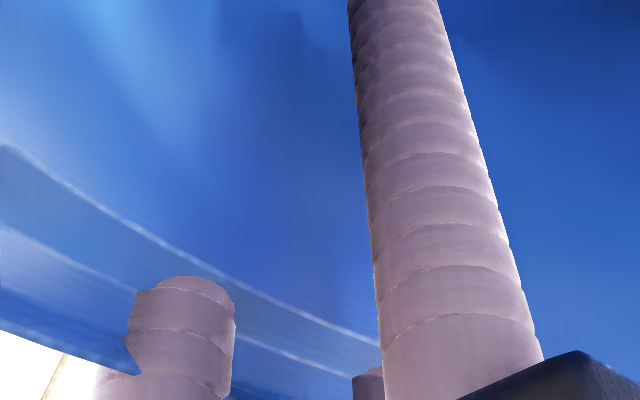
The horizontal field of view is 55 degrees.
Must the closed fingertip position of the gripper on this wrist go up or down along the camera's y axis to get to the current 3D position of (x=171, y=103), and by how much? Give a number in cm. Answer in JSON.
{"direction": "down", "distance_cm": 2.0}

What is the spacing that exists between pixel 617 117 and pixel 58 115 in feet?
0.492

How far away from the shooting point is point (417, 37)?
0.096m

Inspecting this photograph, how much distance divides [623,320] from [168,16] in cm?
10.4

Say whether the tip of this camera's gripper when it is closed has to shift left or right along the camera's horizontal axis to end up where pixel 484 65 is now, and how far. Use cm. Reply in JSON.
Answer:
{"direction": "right", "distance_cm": 4.9}

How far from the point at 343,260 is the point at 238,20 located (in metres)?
0.052

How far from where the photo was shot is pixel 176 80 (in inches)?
3.59

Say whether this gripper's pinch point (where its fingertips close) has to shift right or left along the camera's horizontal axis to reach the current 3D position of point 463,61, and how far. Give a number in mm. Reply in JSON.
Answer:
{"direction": "right", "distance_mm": 42}

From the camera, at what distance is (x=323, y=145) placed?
0.118m

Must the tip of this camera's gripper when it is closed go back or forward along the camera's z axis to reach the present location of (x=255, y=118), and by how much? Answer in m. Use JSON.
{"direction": "back", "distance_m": 0.031}

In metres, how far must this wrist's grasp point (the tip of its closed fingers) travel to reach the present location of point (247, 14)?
0.020

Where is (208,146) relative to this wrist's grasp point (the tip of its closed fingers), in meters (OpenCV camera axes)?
(-0.016, 0.026, -0.046)

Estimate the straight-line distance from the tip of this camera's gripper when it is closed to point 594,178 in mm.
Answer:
76

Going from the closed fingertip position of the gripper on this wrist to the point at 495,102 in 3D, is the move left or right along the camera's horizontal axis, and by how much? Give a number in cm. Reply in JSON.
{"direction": "right", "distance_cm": 4.9}

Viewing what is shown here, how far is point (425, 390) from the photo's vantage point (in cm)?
5.8

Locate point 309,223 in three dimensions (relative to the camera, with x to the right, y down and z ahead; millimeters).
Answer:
(-2, 4, 101)

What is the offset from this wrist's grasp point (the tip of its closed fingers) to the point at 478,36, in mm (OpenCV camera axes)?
(50, -17, 53)

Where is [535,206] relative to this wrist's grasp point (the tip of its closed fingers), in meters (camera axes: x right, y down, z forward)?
(0.051, 0.035, 0.005)

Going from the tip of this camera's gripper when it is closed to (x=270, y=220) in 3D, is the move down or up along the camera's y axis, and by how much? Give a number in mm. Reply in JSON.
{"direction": "down", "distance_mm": 37}

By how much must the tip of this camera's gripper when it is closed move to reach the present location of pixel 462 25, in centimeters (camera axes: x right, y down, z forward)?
(4.5, -2.1, 5.5)
